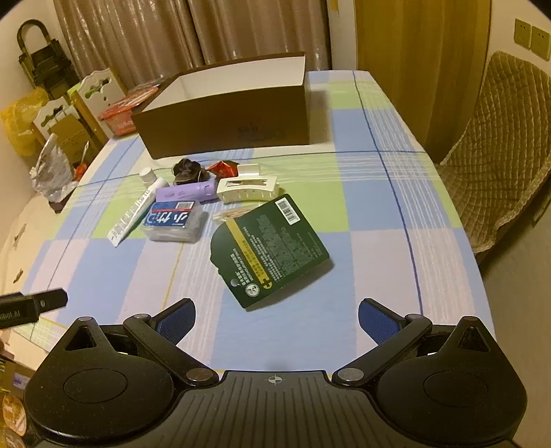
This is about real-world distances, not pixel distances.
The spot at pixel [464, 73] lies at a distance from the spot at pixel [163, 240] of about 1045 mm.
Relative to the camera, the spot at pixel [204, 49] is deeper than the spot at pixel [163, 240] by 922 mm.
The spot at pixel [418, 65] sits 613 mm from the camera.
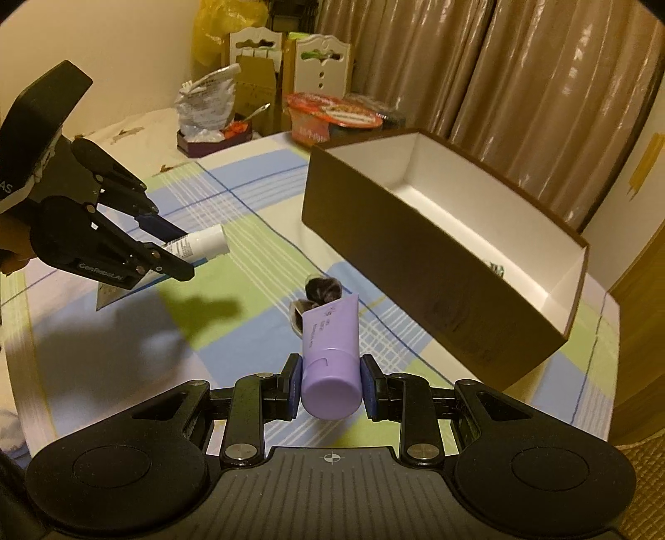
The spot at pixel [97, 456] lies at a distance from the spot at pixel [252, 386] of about 50 mm.
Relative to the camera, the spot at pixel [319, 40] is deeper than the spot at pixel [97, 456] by 903 mm.
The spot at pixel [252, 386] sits 86 mm from the camera.
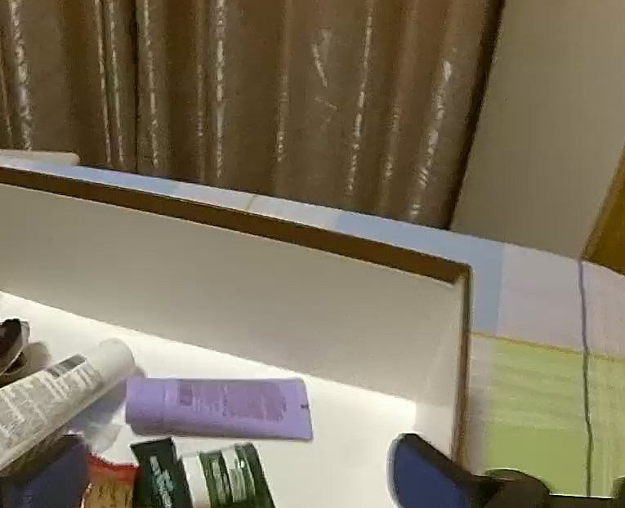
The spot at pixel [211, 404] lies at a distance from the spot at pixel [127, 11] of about 1229 mm.
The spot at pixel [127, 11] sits 1307 mm from the camera.
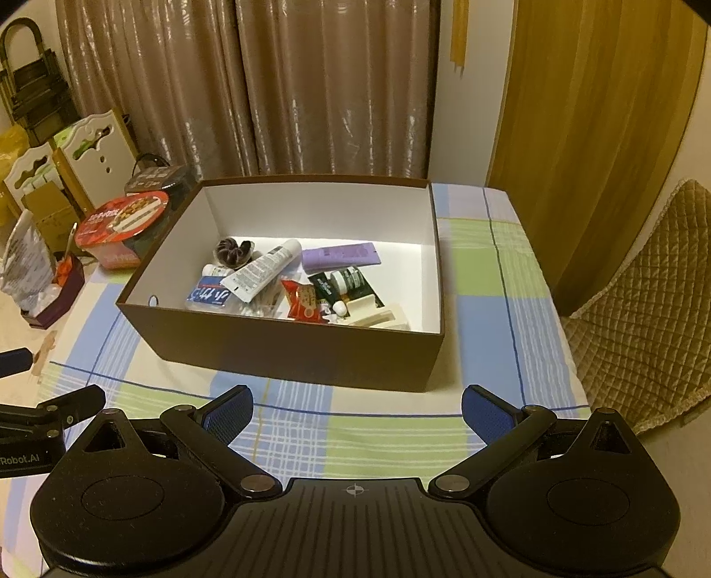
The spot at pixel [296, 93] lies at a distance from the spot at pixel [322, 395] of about 1354 mm.
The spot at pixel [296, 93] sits 1210 mm from the camera.
